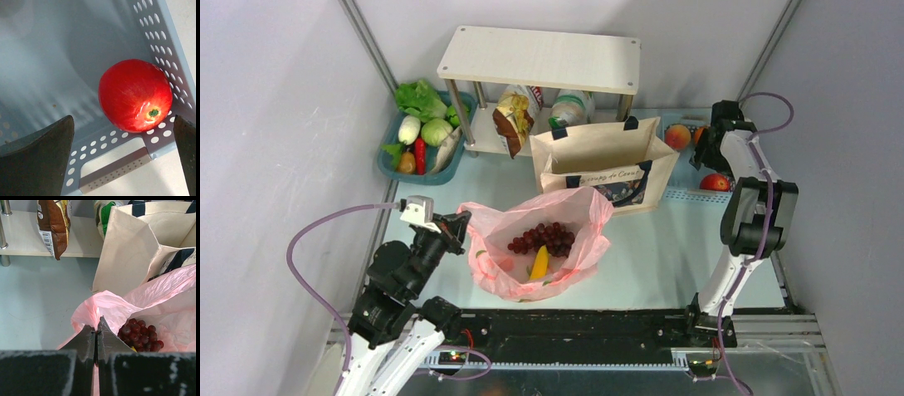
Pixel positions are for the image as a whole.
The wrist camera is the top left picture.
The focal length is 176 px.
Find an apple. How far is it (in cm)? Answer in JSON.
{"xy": [135, 96], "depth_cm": 16.7}
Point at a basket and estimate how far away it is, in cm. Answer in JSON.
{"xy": [178, 65], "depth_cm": 15.4}
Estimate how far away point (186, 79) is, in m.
0.153
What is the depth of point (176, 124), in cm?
14.2
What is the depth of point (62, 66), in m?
0.214
